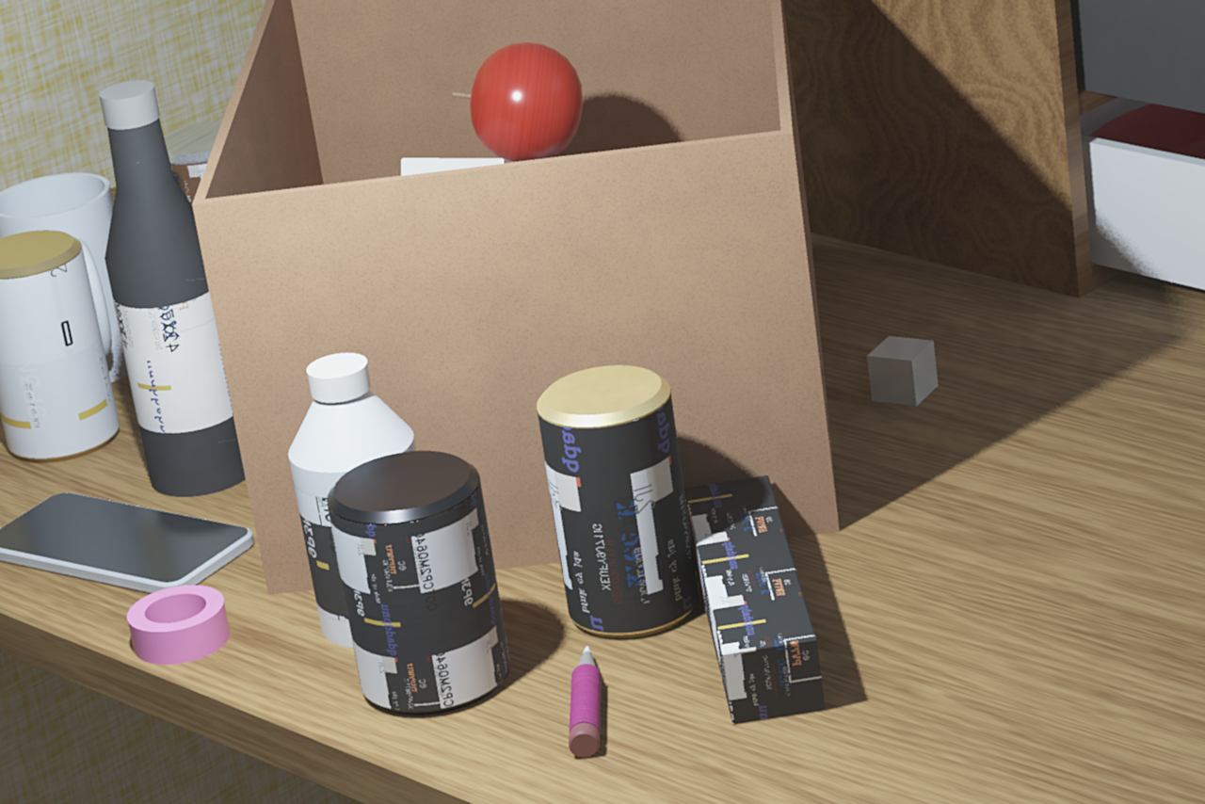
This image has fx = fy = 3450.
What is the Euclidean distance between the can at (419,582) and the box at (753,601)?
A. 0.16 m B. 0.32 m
A
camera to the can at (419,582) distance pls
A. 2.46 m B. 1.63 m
B
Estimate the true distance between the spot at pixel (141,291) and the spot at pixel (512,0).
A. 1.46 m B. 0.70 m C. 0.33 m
C
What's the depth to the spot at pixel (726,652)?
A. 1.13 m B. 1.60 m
B
